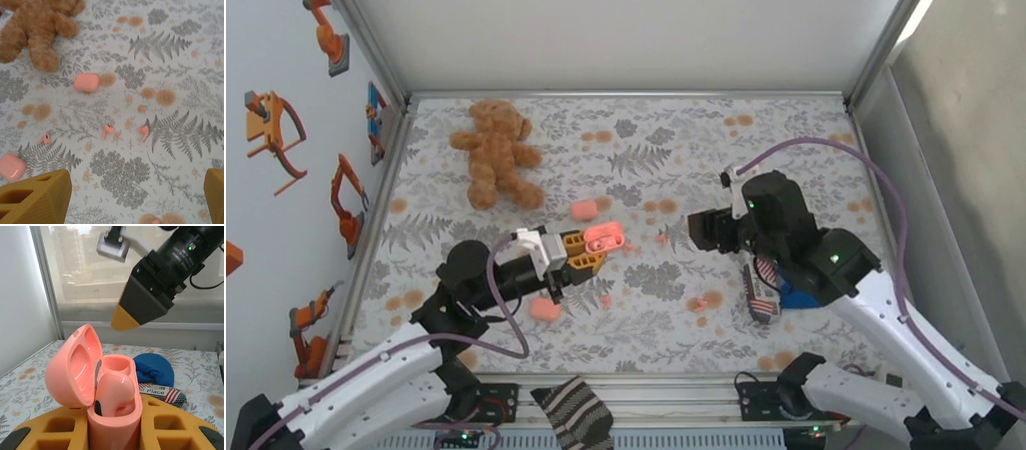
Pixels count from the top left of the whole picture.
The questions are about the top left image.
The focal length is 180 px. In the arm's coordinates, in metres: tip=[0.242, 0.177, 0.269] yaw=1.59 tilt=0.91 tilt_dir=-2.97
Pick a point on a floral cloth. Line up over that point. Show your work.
Floral cloth: pixel (183, 93)
Where the gripper would land: (165, 191)
Gap right in the picture ≈ 0.051 m
Gap up in the picture ≈ 0.191 m
Picture right, in the arm's axes = (cos(yaw), sin(yaw)) = (cos(1.59), sin(1.59)) = (-0.019, 1.000)
Picture up, in the arm's axes = (-sin(yaw), cos(yaw)) = (-1.000, -0.019)
Move = gap right × picture right + gap up × picture up = 0.051 × (-0.019, 1.000) + 0.191 × (-1.000, -0.019) = (-0.192, 0.047) m
Target = tip + move = (0.242, 0.177) + (-0.192, 0.047) = (0.050, 0.224) m
Length of the move = √((-0.192)² + 0.047²) = 0.198 m
Lined up before the move (within 0.02 m)? 0.198 ≥ 0.02, so no
